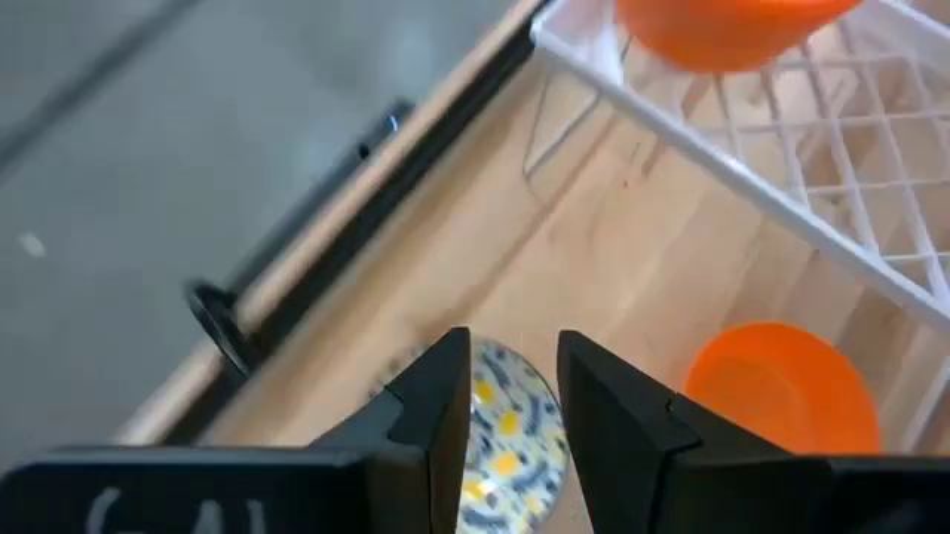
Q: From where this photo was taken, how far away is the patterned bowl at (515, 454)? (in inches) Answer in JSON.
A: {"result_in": 12.7}
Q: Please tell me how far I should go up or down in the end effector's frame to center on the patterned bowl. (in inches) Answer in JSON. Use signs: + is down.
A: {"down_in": 6.7}
